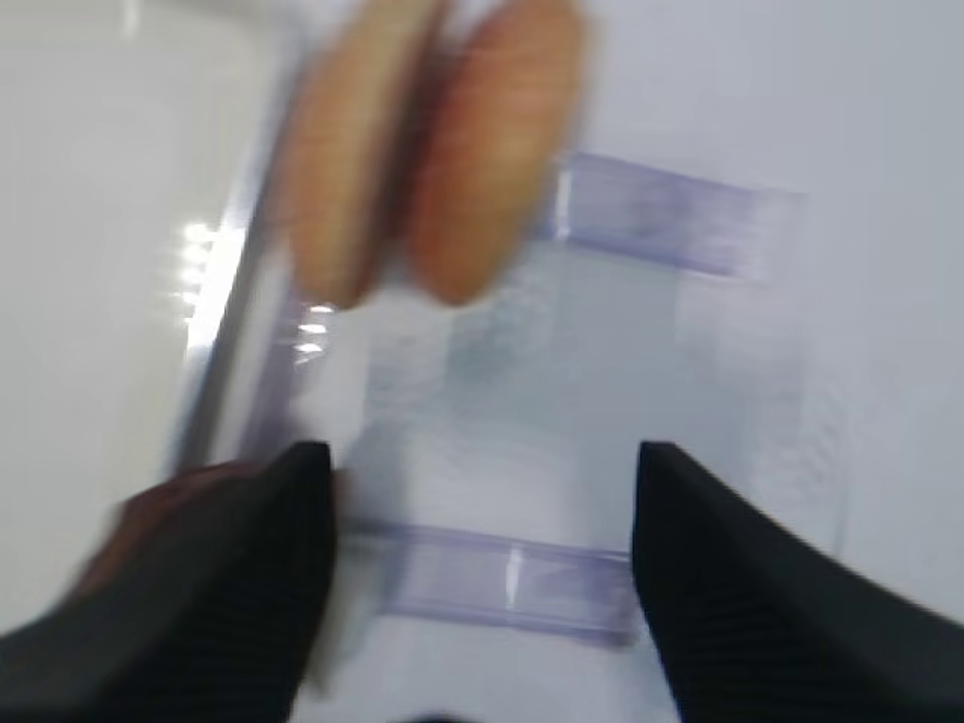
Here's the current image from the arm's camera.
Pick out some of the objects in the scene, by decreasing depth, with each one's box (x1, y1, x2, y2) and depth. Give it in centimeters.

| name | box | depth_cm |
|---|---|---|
| white tray | [209, 0, 964, 721] | 28.8 |
| clear plastic container | [197, 154, 847, 723] | 27.9 |
| white tray | [0, 0, 282, 630] | 25.2 |

